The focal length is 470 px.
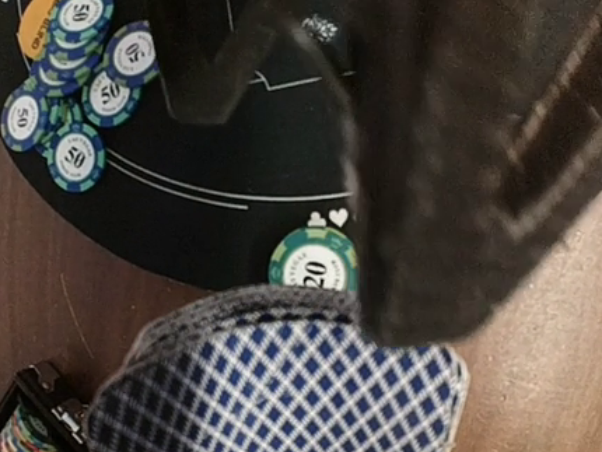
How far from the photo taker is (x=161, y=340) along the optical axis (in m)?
0.065

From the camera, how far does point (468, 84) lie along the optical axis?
29 millimetres

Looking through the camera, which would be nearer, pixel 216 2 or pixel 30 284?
pixel 216 2

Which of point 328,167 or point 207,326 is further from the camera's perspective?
point 328,167

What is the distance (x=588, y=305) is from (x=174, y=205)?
22.0 centimetres

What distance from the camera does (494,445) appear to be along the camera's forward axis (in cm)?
21.8

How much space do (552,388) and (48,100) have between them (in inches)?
12.46

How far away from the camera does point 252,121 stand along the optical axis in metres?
0.229

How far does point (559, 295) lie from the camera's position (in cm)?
20.8

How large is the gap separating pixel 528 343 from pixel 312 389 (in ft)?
0.626

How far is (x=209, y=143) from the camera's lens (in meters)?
0.234

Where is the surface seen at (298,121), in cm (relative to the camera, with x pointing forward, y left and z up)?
(22.5, 0.1, 5.1)

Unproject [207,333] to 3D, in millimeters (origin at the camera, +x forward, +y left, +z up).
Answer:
(62, 13, -15)

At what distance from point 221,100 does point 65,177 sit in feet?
0.563

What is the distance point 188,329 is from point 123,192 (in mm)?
200

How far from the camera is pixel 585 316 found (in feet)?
0.674

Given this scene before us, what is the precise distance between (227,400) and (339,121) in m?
0.179

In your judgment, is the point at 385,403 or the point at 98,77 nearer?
the point at 385,403

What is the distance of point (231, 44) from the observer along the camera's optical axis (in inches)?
4.54

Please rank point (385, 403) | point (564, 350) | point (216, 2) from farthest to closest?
point (216, 2) > point (564, 350) > point (385, 403)

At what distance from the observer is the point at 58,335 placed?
0.265 meters

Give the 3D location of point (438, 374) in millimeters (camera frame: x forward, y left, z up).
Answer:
(62, -19, -21)

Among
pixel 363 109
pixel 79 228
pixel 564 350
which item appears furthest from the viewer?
pixel 79 228
